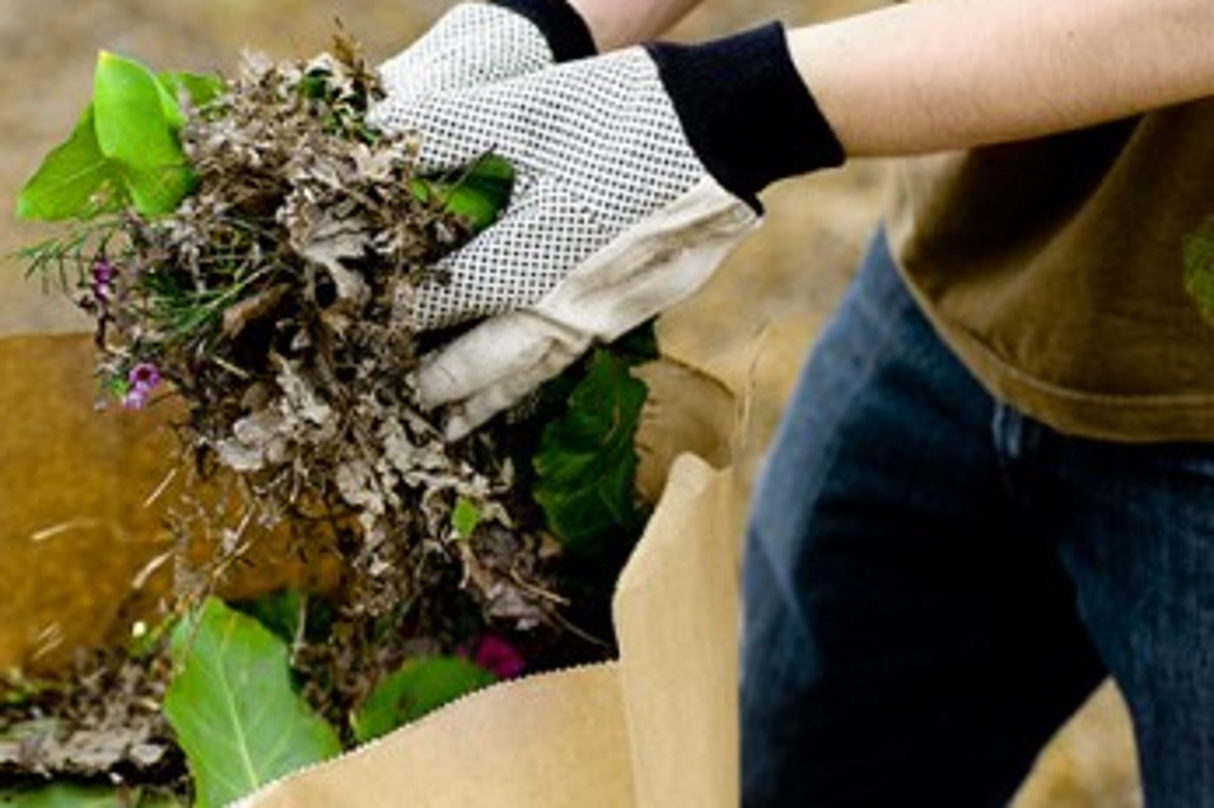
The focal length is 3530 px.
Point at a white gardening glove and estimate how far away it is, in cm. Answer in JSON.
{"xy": [596, 204], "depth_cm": 133.8}
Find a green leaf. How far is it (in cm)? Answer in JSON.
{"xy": [593, 459], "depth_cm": 140.3}
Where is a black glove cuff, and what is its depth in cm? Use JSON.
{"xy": [746, 110], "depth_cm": 133.9}
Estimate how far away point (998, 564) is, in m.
1.68
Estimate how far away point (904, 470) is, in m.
1.66
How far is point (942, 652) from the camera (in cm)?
171.5
